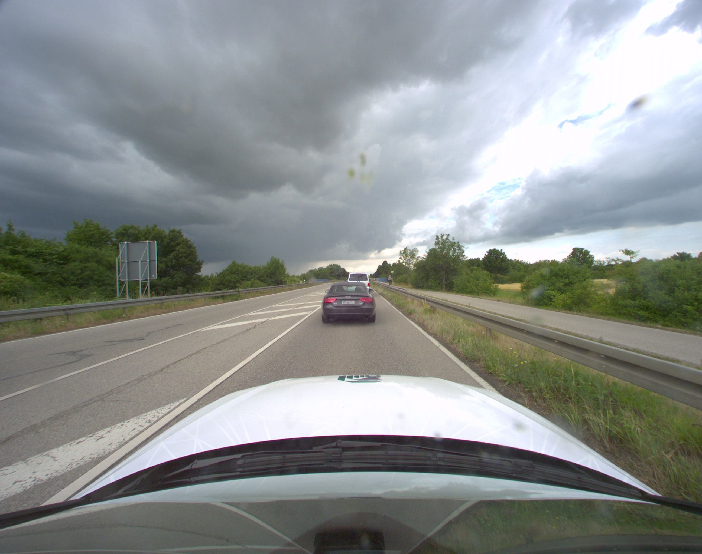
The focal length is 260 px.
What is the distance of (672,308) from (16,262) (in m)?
30.7

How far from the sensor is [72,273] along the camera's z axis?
18160mm

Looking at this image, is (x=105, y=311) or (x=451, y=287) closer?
(x=105, y=311)

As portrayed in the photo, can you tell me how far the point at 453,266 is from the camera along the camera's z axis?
86.2 ft

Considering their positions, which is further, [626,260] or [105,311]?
[105,311]

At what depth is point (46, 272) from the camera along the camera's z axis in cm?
1703

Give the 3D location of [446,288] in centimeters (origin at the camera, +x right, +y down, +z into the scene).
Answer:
(978, 140, 2846)

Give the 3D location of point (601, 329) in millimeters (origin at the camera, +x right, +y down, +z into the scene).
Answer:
(6917, 1492, 7409)

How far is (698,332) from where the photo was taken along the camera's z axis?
21.9 feet

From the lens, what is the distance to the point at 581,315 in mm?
10017

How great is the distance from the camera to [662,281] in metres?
8.47

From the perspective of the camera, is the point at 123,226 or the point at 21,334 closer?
the point at 21,334

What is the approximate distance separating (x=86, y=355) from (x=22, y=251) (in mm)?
19268

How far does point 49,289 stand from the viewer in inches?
648

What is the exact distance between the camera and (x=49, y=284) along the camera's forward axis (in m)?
16.6

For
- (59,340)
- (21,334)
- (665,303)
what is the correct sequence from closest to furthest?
(59,340) < (21,334) < (665,303)

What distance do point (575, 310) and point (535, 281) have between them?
2.58 m

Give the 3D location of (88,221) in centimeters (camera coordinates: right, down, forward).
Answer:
(-2576, -518, 2536)

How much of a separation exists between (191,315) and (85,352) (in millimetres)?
5974

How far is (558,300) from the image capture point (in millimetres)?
11665

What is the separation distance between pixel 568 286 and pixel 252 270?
36245mm

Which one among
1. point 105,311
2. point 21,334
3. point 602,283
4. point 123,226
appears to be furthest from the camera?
point 123,226

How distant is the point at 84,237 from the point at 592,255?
96.8 m
